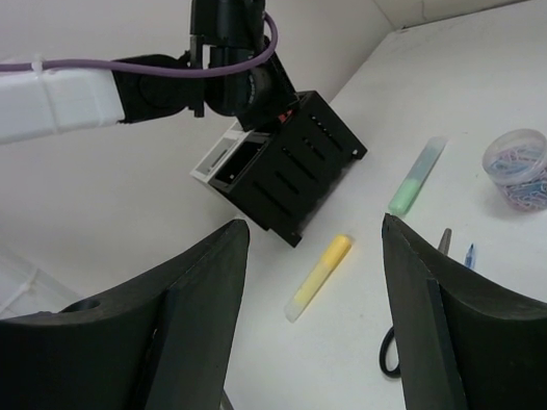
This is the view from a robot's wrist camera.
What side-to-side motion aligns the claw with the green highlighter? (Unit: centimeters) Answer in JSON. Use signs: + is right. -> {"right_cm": 10.1}
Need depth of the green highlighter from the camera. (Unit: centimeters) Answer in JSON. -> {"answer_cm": 48.8}
